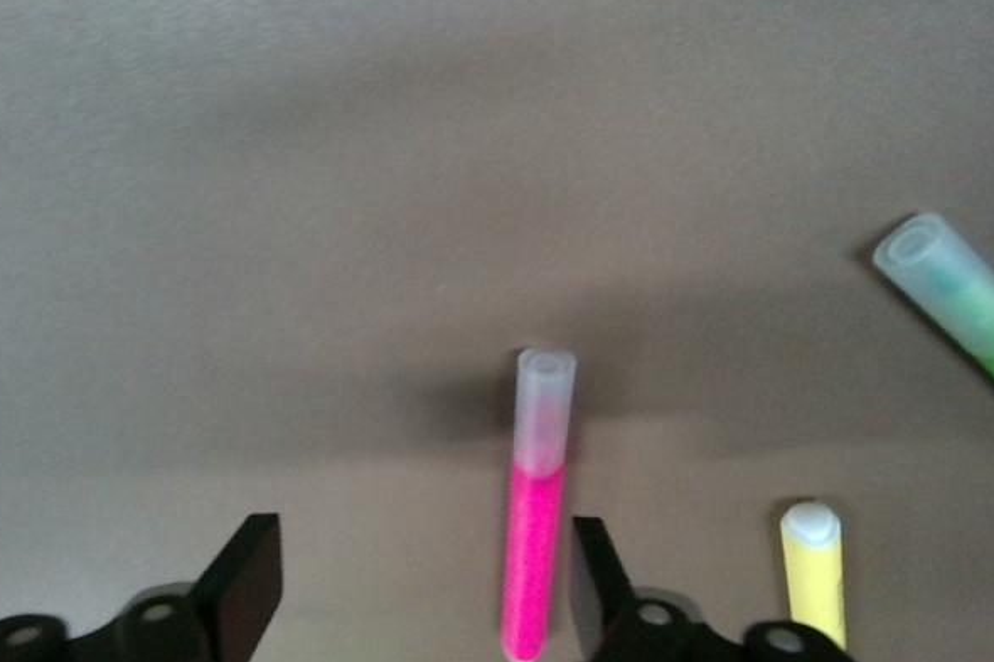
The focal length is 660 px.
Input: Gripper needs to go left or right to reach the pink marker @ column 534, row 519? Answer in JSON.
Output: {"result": "right"}
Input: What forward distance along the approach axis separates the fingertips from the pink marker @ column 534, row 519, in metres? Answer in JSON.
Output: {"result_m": 0.041}
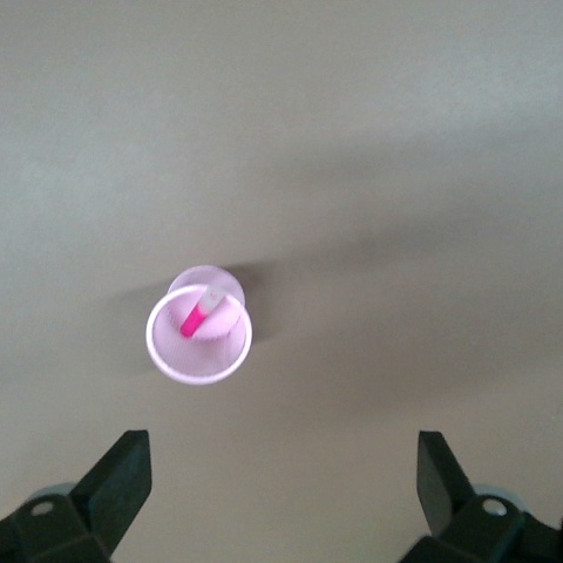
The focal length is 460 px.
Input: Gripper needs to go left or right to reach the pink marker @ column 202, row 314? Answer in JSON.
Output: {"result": "left"}
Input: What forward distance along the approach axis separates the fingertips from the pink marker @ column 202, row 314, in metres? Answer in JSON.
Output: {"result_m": 0.245}
